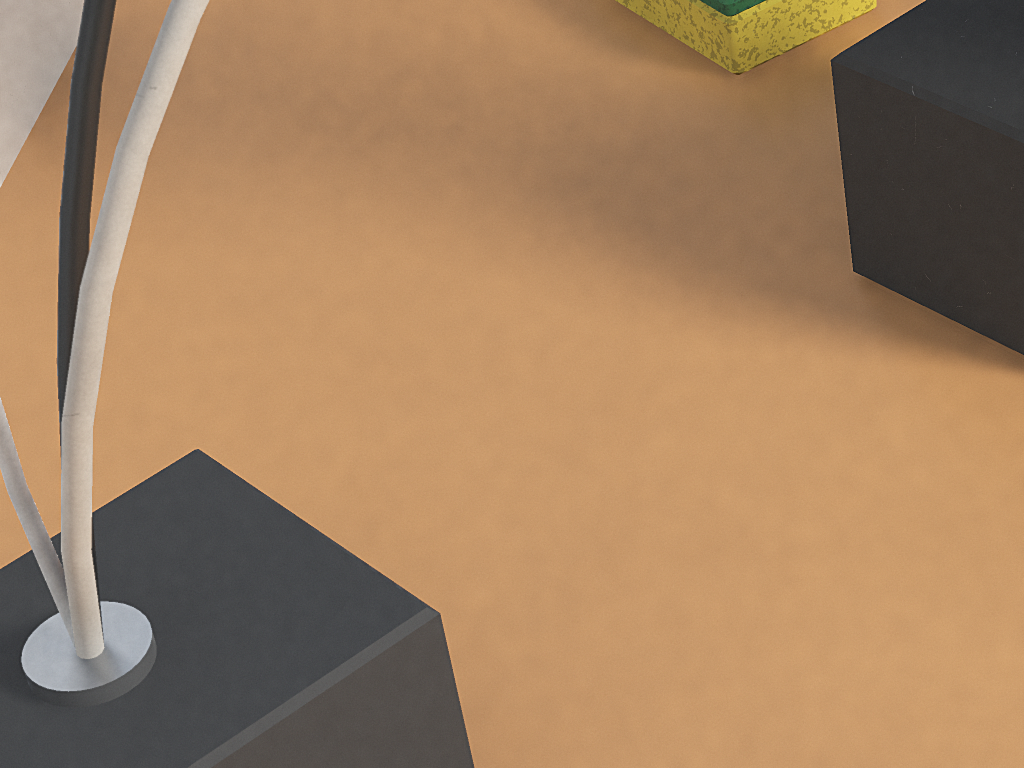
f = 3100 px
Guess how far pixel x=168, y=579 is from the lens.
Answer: Approximately 719mm
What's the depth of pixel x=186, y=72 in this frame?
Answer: Approximately 1047mm
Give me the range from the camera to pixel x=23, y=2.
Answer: Approximately 1027mm
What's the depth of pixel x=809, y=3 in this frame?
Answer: Approximately 991mm
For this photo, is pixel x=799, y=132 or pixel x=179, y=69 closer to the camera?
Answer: Pixel x=179, y=69
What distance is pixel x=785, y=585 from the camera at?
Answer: Approximately 790mm
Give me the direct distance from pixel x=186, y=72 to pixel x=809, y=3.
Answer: Approximately 213mm
